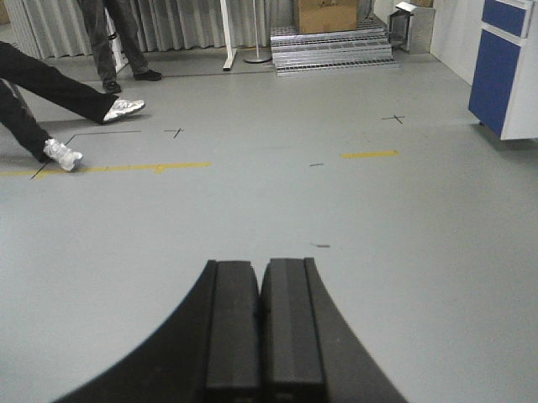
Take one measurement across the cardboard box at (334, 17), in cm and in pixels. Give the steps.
Physical size ≈ 48.9 cm
Endpoints: (295, 17), (356, 17)
Size in pixels = 356 - 295 = 61 px
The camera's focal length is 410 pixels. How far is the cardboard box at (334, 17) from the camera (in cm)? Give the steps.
Depth = focal length · physical size / size in pixels = 410 · 48.9 / 61 = 328.7 cm
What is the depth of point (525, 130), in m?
1.835
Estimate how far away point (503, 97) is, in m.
1.839
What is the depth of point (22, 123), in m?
2.111
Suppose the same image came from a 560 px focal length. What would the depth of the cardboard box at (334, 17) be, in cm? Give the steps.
Depth = focal length · physical size / size in pixels = 560 · 48.9 / 61 = 448.9 cm
